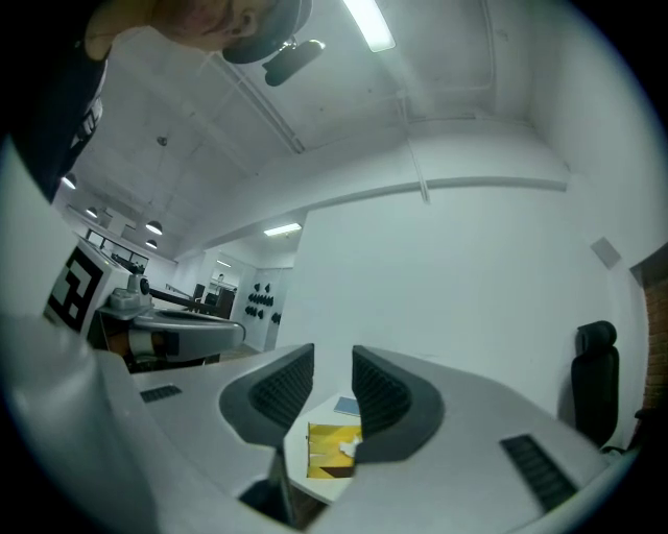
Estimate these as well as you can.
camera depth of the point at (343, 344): 847 mm
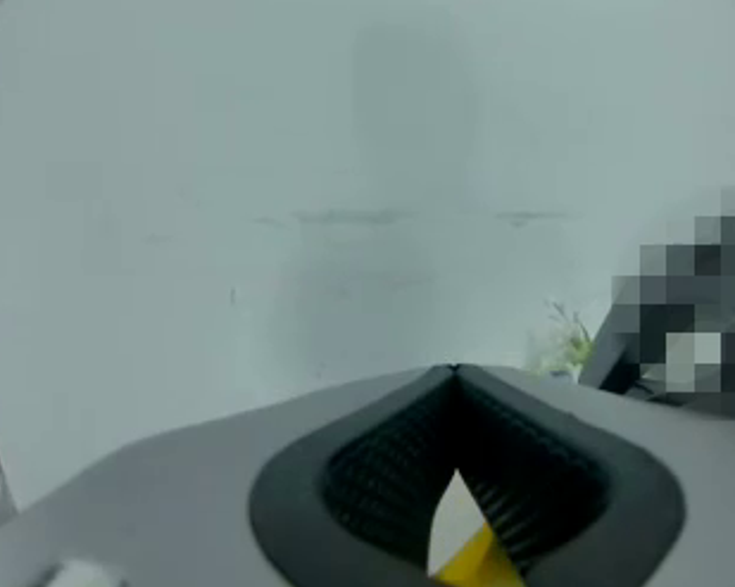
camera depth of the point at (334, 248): 538 mm
